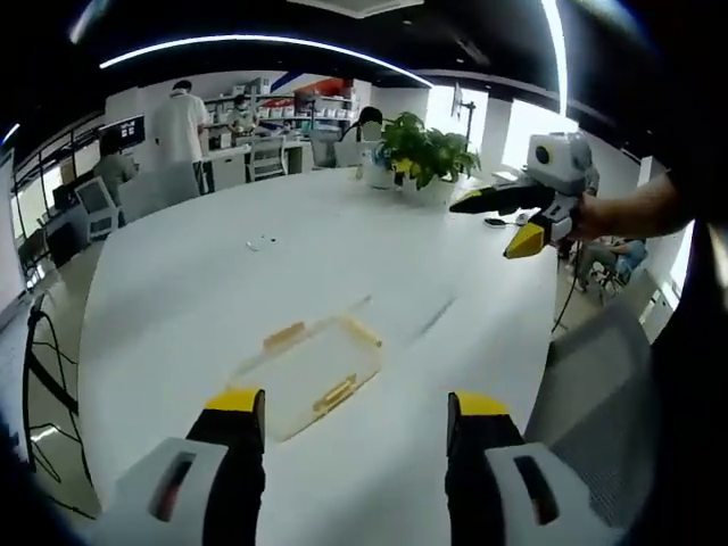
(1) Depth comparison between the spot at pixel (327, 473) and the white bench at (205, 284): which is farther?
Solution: white bench at (205, 284)
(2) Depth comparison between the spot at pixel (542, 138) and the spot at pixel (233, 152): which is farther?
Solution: spot at pixel (233, 152)
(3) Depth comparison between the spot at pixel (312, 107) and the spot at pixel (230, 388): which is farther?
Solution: spot at pixel (312, 107)
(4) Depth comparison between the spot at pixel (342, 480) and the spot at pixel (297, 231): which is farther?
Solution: spot at pixel (297, 231)
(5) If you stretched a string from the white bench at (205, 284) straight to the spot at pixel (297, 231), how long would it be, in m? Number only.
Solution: 0.267
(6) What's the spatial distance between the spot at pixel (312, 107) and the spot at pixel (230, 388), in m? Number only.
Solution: 4.854
